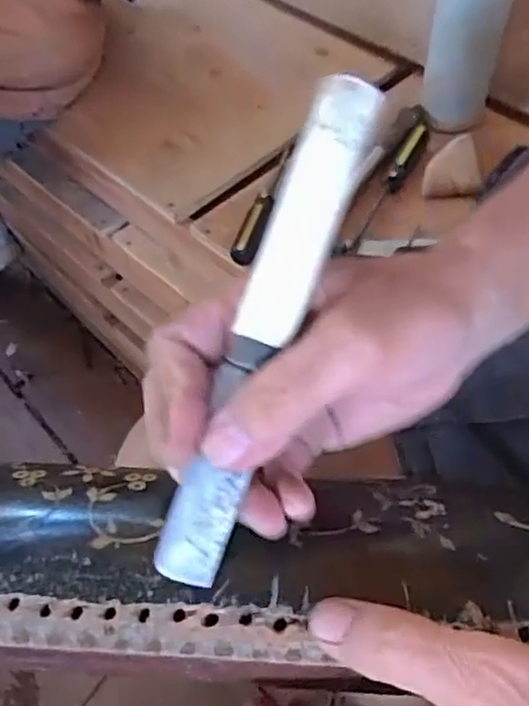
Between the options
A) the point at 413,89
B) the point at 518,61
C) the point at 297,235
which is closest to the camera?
the point at 297,235

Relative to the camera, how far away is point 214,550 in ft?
0.797

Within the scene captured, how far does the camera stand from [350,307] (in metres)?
0.234

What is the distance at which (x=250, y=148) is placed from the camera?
2.416ft

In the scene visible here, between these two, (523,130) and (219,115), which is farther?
(219,115)

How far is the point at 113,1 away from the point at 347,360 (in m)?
0.797

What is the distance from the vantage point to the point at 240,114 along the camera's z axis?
0.759m

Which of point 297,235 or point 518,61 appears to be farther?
point 518,61

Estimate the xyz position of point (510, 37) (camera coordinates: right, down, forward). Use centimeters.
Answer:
(23.3, -29.7, 66.3)

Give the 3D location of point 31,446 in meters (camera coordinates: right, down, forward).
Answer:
(-0.299, 0.122, 0.837)

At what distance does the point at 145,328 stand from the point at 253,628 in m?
0.590

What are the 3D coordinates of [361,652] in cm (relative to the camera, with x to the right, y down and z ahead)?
(3.2, 10.0, 21.4)

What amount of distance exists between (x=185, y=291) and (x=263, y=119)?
0.209 m

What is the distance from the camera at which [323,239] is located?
239mm

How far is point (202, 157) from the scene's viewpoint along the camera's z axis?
0.738 metres

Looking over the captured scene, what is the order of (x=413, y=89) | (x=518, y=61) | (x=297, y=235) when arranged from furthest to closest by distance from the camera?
(x=413, y=89), (x=518, y=61), (x=297, y=235)

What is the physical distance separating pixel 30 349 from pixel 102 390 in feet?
0.410

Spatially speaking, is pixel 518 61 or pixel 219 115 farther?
pixel 219 115

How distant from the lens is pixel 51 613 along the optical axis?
241mm

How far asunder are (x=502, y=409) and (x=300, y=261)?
0.639ft

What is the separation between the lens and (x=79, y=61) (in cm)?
74.6

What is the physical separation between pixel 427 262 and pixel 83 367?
2.621 feet

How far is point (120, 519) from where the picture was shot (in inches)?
10.40
